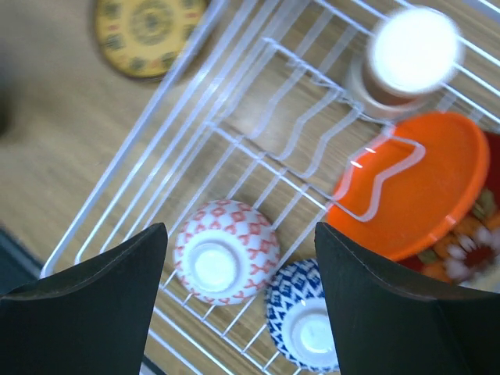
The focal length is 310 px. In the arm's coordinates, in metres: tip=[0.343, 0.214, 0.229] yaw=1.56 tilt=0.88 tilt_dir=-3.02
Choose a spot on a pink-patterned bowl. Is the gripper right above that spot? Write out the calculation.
Pink-patterned bowl: at (226, 251)
Where the gripper would land: (277, 205)
Error right in the image ≈ -0.041 m
Error up in the image ≈ -0.039 m
Image right, in the arm's axes = (cos(yaw), sin(yaw)) = (cos(1.56), sin(1.56)) = (0.011, 1.000)
Image up, in the arm's axes = (-sin(yaw), cos(yaw)) = (-1.000, 0.011)
Move = error right × image right + error up × image up = -0.041 × (0.011, 1.000) + (-0.039) × (-1.000, 0.011) = (0.039, -0.041) m
Target = tip + move = (0.343, 0.214) + (0.039, -0.041) = (0.382, 0.173) m
Length of the move = √(0.039² + (-0.041)²) = 0.057 m
Lined up (within 0.02 m)? 0.057 ≥ 0.02, so no
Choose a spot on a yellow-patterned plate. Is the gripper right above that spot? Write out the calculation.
Yellow-patterned plate: at (141, 34)
Where the gripper would land: (277, 205)
Error right in the image ≈ -0.160 m
Error up in the image ≈ 0.208 m
Image right, in the arm's axes = (cos(yaw), sin(yaw)) = (cos(1.56), sin(1.56)) = (0.011, 1.000)
Image up, in the arm's axes = (-sin(yaw), cos(yaw)) = (-1.000, 0.011)
Move = error right × image right + error up × image up = -0.160 × (0.011, 1.000) + 0.208 × (-1.000, 0.011) = (-0.210, -0.158) m
Target = tip + move = (0.343, 0.214) + (-0.210, -0.158) = (0.133, 0.056) m
Length of the move = √((-0.210)² + (-0.158)²) = 0.263 m
Lined up (within 0.02 m)? 0.263 ≥ 0.02, so no
